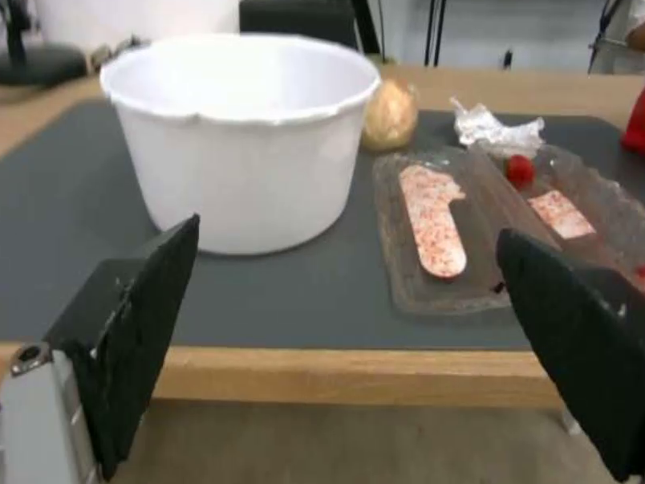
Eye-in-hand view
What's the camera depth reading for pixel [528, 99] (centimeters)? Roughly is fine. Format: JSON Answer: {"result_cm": 66}
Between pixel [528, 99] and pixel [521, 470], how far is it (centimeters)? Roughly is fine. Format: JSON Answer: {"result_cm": 77}
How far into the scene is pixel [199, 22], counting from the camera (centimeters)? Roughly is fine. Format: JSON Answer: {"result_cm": 79}
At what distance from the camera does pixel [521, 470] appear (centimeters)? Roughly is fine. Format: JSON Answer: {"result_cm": 104}
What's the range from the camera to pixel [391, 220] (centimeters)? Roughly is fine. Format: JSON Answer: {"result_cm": 35}
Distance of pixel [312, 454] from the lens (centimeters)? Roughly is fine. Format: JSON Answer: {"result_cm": 105}
